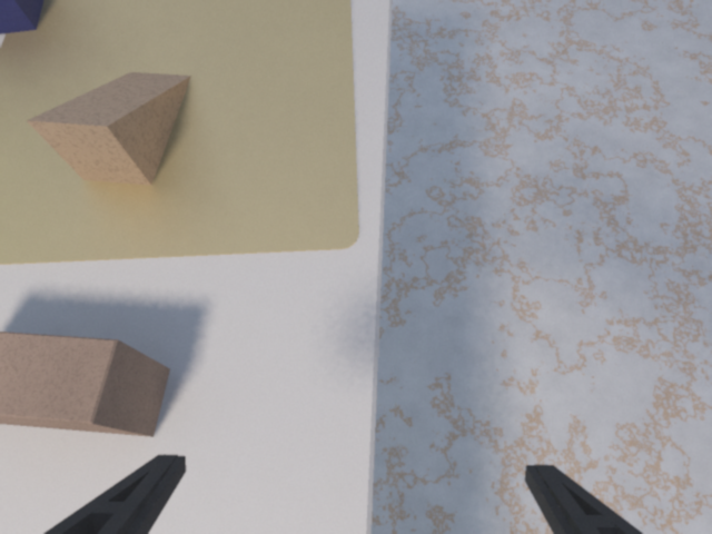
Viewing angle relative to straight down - 25 degrees
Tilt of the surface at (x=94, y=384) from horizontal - 0 degrees
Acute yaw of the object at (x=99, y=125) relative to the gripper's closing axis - 84 degrees
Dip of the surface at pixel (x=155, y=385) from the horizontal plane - 90 degrees
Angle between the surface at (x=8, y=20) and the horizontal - 90 degrees
